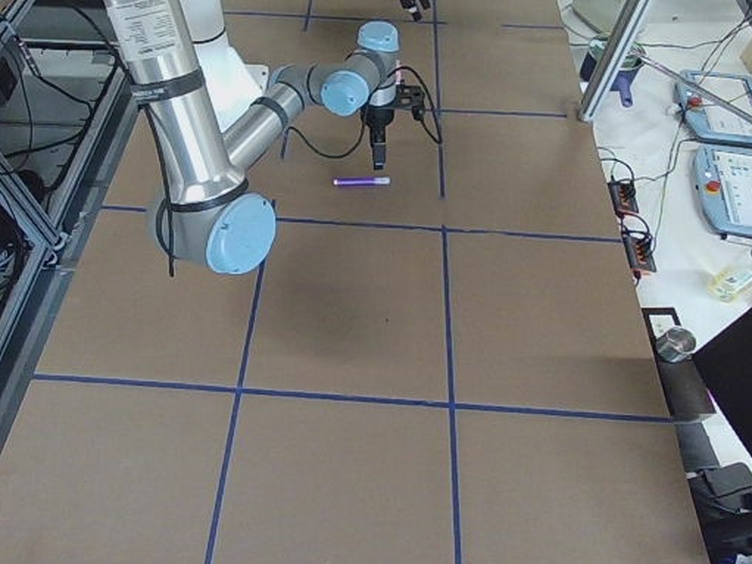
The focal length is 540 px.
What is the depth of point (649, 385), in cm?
103.0
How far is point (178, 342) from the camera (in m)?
1.079
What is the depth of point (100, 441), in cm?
97.3
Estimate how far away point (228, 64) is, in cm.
137.2
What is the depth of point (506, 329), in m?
1.097
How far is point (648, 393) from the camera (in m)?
1.020
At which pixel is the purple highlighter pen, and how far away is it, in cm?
(384, 180), 131.5 cm
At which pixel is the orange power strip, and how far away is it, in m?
(624, 196), 1.379 m
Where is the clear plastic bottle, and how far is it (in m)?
(729, 284), 1.212 m
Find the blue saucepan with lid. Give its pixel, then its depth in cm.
(636, 56), 163.1 cm
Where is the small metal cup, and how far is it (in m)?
(677, 345), 1.089 m
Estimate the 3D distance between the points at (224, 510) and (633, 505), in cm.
68.6
